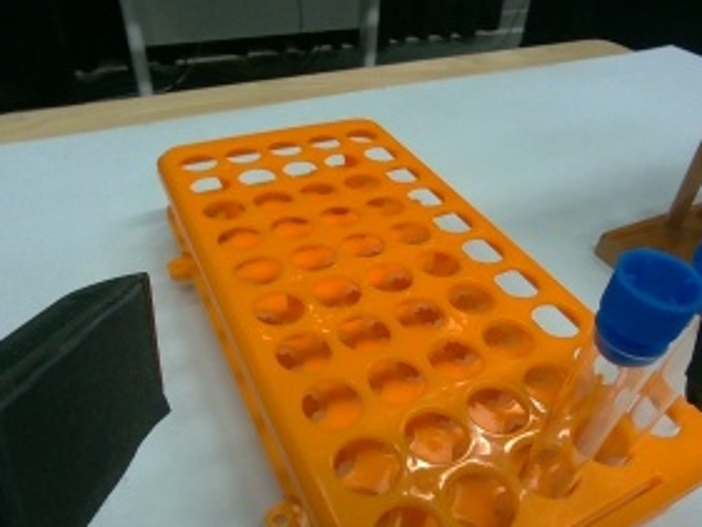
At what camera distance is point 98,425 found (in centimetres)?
7.2

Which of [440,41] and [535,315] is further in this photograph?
[440,41]

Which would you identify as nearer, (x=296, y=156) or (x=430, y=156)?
(x=296, y=156)

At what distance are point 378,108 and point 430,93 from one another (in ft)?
0.20

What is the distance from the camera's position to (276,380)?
0.552 ft

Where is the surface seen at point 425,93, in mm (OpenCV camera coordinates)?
(66, -149, 477)

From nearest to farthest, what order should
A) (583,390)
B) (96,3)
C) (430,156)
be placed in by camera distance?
(583,390) < (430,156) < (96,3)

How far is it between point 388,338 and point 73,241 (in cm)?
19.7

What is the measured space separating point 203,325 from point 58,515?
0.623ft

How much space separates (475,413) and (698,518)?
10.1 centimetres

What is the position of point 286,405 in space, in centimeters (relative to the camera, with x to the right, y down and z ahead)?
(-1.9, 4.2, 16.1)

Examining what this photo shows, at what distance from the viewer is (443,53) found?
7.773 feet

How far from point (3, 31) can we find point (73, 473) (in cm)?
181.5

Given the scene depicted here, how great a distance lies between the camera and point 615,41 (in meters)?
1.30

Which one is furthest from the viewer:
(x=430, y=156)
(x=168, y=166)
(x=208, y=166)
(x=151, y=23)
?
(x=151, y=23)

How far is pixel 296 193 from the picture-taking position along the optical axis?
0.26 m

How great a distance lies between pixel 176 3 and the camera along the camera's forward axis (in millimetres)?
1592

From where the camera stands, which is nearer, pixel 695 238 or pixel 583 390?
pixel 583 390

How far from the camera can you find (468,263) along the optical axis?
0.22 metres

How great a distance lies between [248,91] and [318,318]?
37.8 cm

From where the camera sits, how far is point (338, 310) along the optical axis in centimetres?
19.3

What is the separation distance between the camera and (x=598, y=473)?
14.8 cm

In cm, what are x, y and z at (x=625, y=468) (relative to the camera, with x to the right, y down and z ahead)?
(7.8, 5.8, 14.9)
